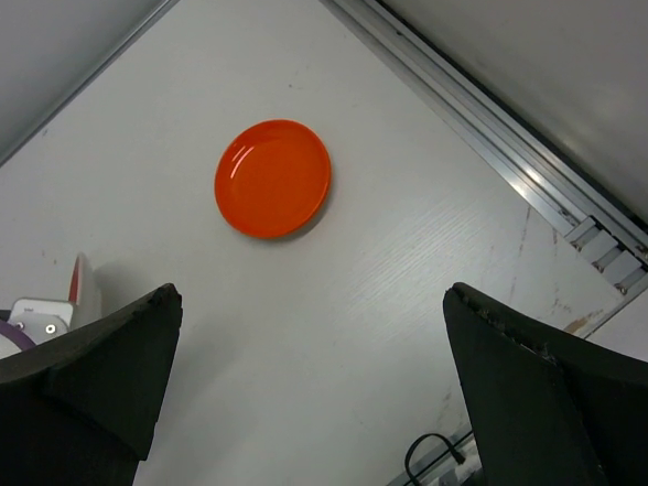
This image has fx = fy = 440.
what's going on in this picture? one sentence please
a small round plate sits on a scuffed white surface edged with metal rails, with two dark gripper fingers reaching in from the bottom corners.
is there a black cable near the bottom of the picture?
yes, there is
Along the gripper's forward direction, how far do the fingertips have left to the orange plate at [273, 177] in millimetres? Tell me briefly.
321 mm or so.
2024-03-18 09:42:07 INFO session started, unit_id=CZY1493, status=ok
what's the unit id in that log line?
it's CZY1493
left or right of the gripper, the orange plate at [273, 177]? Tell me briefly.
Left, no doubt.
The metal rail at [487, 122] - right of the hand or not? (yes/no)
yes
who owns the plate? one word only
unknown
